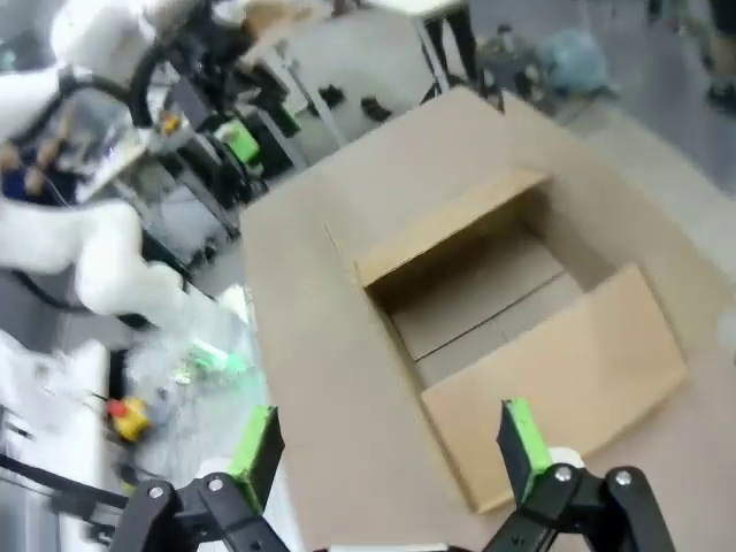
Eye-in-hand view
Is it point (399, 511) or point (584, 386) that's closer to the camera? point (584, 386)
Not the pixel distance, the real one: how far is point (506, 108) from point (584, 386)? approximately 0.333 meters
From where this photo was taken, how far away is point (346, 119)? approximately 2.602 meters
Can you tell how far point (556, 426) is from the camera? approximately 0.322 meters
whats closer to the camera point (403, 39) or point (506, 108) point (506, 108)
